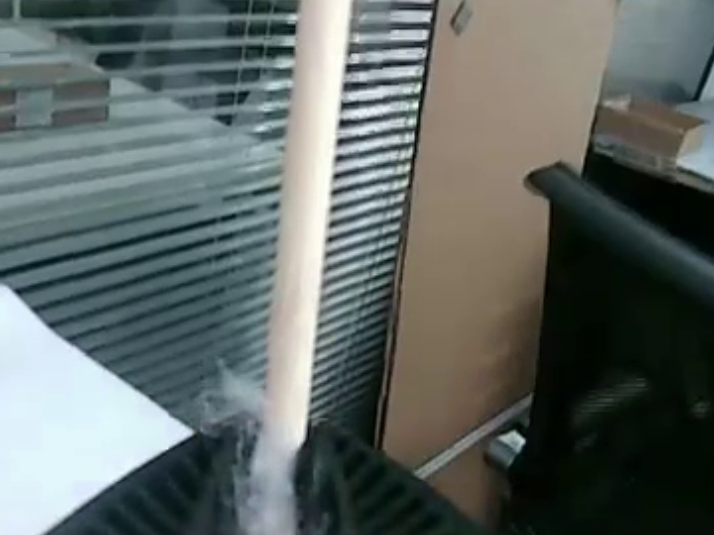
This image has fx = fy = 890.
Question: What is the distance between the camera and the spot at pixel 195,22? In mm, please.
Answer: 828 mm

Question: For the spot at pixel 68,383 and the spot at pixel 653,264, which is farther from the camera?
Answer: The spot at pixel 68,383

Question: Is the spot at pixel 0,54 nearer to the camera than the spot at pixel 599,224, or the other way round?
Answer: The spot at pixel 599,224

